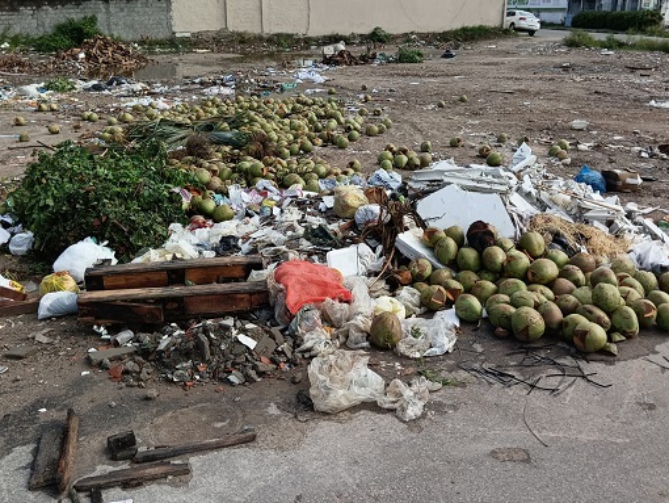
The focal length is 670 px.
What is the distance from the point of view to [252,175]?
24.3ft

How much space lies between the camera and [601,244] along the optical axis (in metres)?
5.37

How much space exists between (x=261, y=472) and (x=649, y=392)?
227cm

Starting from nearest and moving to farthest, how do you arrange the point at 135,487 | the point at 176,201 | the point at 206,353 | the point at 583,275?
the point at 135,487, the point at 206,353, the point at 583,275, the point at 176,201

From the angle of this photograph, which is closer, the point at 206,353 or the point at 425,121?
the point at 206,353

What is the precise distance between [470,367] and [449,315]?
580 mm

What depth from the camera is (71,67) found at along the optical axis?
19038mm

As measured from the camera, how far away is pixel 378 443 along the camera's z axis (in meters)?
3.38

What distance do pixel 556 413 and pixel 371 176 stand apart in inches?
162

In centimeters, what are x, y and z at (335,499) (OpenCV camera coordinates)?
(0, 111, 299)

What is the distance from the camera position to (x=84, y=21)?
23.4 m

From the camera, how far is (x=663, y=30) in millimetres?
34690

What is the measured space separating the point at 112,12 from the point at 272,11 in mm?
6763

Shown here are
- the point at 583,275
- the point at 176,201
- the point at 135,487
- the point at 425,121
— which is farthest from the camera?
the point at 425,121

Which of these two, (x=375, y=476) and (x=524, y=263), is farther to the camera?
(x=524, y=263)

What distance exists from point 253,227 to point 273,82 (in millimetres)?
11268

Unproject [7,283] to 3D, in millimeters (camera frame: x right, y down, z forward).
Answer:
(-2392, 230, 4901)

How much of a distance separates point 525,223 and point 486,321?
1321mm

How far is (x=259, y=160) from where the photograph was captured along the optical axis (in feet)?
26.2

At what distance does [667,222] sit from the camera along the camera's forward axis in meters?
6.43

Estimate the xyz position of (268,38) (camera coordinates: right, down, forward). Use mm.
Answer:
(-2768, -8886, 27859)

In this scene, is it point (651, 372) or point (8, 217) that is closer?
point (651, 372)

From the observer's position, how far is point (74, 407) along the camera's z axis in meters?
3.65
